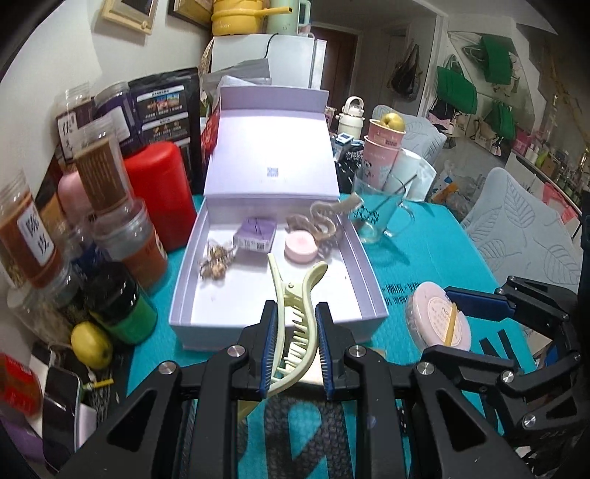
Camera-wise, the point at column 372, row 74 or the point at column 270, row 238, which is closer?
Answer: The point at column 270, row 238.
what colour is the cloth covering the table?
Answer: turquoise blue
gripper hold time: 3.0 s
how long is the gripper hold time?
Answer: 3.0 s
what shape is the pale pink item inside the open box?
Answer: round, like a disc
Checking: how far is the open lilac cardboard box at column 191, row 294 from my camera right now? Give it in m.
Answer: Roughly 0.256 m.
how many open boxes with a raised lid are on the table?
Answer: There is one open box.
Of the point at column 250, row 231 and the point at column 314, row 68, is the latter farther from the camera?
Answer: Yep.
